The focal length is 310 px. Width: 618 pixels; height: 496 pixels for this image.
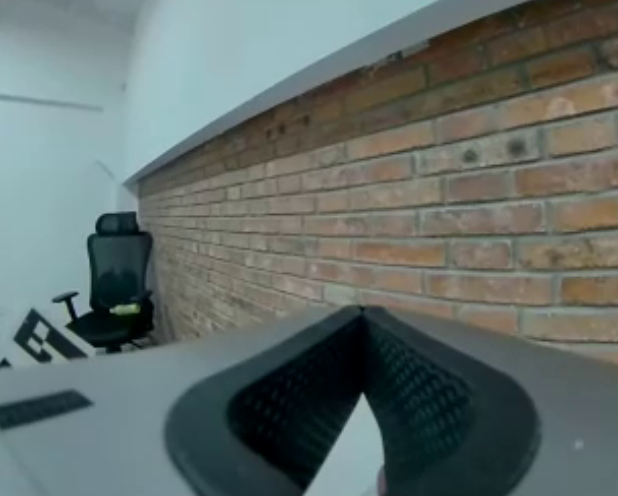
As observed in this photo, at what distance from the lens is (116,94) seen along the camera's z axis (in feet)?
8.424

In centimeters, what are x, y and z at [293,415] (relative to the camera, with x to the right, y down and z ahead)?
(-0.5, 4.7, 8.6)

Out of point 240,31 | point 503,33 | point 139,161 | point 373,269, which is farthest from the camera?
point 139,161

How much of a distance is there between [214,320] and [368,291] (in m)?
0.969

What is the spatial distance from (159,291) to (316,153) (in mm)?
1953

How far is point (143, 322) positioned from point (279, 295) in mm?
1685

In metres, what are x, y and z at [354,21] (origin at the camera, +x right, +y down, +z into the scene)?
(0.068, -0.396, 0.441)

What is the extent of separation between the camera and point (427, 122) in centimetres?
51.2

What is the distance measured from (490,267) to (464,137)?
0.764 ft

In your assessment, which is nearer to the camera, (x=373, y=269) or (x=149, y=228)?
(x=373, y=269)

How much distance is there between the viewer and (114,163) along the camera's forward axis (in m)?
2.625

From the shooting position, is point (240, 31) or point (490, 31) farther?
point (240, 31)

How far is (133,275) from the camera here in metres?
2.253

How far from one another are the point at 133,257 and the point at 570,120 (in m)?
2.557

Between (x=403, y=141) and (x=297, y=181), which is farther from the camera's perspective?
(x=297, y=181)

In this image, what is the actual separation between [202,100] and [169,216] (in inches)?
40.98

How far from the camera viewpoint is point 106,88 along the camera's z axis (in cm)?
251.5

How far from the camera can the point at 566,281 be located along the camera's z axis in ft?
1.240

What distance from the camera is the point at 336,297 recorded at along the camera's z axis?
78.4 centimetres

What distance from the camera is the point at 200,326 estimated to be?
1620 millimetres

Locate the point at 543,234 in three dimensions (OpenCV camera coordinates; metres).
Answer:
(0.356, -0.002, 0.393)

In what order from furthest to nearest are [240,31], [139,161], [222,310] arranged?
[139,161]
[222,310]
[240,31]

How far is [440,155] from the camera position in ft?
1.661
